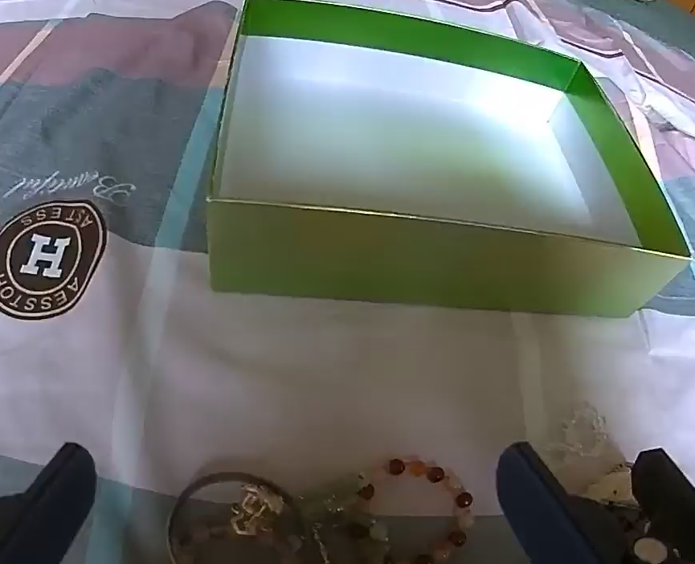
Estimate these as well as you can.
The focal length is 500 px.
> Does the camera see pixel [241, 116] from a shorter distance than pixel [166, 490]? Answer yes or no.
No
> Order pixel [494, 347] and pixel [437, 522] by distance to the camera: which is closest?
pixel [437, 522]
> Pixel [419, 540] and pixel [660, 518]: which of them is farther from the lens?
pixel [419, 540]
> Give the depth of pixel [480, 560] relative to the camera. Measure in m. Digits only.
0.204
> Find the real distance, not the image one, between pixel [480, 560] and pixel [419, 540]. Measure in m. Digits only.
0.034
